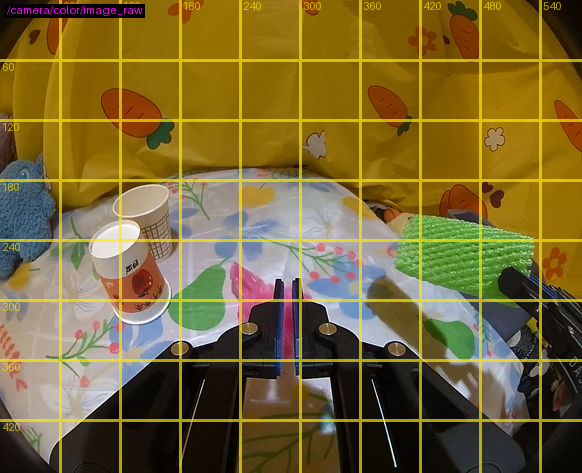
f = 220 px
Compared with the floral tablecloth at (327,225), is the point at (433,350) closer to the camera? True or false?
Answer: true
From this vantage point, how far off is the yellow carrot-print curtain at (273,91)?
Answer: 295 mm
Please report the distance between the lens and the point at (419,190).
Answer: 573 mm
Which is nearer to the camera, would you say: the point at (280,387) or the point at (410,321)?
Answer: the point at (280,387)
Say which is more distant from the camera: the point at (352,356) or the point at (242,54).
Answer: the point at (242,54)
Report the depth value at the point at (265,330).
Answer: 81 mm
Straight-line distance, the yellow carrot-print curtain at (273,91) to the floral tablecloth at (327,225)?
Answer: 226 mm
